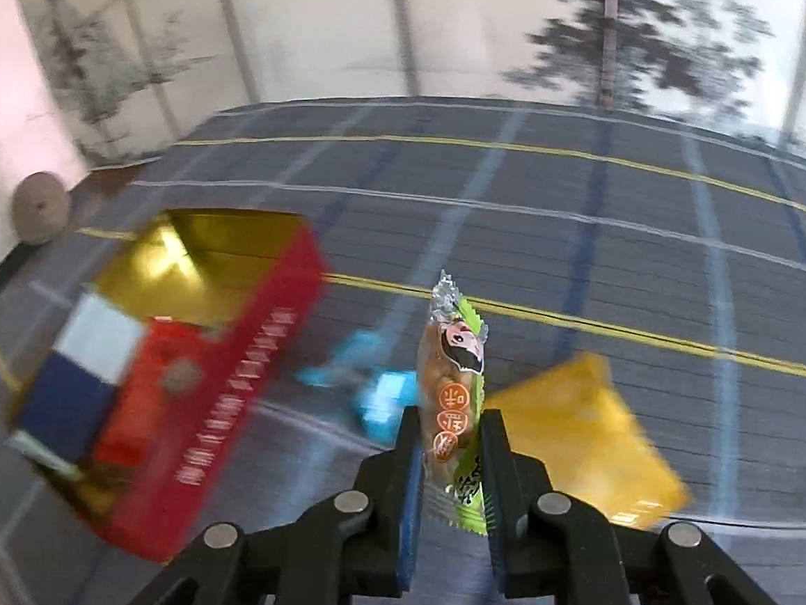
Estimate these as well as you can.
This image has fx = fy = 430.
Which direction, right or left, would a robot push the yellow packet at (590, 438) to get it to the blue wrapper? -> left
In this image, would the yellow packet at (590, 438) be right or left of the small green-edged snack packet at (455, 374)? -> right
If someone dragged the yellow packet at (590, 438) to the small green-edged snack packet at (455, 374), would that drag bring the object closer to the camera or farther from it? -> closer
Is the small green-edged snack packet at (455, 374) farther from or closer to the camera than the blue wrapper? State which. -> closer
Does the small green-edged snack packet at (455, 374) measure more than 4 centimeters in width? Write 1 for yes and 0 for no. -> 0
